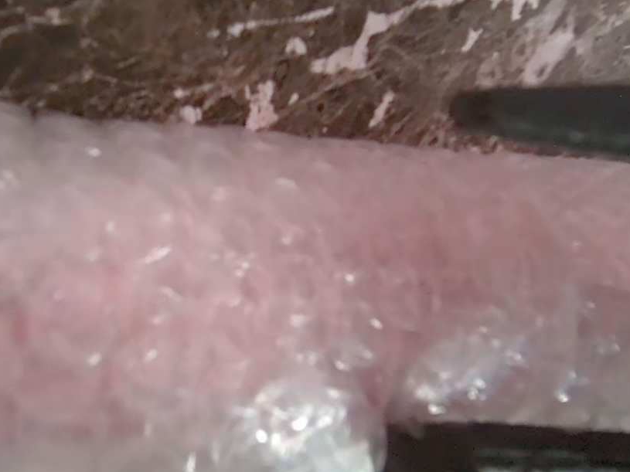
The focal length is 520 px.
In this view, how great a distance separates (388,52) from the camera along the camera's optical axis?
0.122 meters

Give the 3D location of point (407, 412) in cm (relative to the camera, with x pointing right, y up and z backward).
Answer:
(1.3, -2.5, -8.0)

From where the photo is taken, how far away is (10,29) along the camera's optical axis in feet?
0.250

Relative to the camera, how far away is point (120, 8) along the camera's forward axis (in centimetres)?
8.4

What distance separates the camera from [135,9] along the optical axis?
0.086 m

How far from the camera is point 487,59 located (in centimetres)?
14.1

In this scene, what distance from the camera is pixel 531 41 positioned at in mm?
147

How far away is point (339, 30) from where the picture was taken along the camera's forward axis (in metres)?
0.112

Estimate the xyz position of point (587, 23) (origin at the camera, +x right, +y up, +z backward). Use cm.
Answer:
(7.1, 5.3, -15.7)

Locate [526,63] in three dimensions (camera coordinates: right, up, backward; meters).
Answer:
(0.054, 0.042, -0.150)

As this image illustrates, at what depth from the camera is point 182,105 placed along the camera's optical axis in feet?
0.325

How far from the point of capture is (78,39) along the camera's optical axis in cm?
8.3
